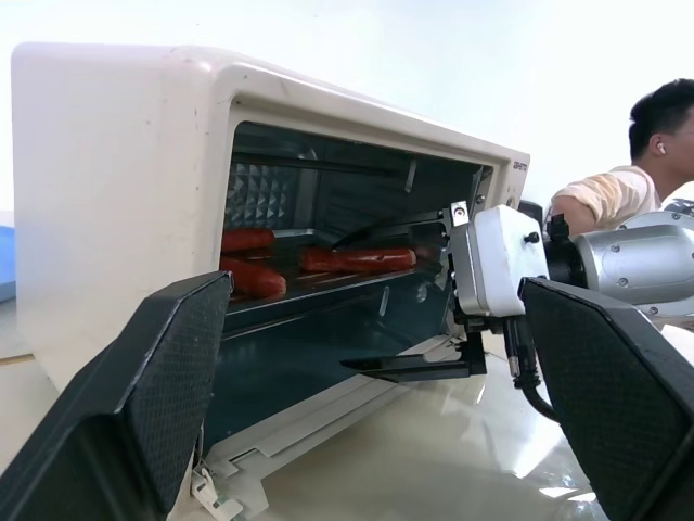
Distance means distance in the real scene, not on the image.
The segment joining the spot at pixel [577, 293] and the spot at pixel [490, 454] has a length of twenty-five centimetres.
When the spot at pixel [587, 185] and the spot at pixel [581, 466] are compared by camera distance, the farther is the spot at pixel [587, 185].
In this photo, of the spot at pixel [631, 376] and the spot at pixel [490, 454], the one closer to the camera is the spot at pixel [631, 376].
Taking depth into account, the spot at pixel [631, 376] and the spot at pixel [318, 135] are fifteen centimetres apart.
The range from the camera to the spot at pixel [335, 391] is twenty-seven centimetres.
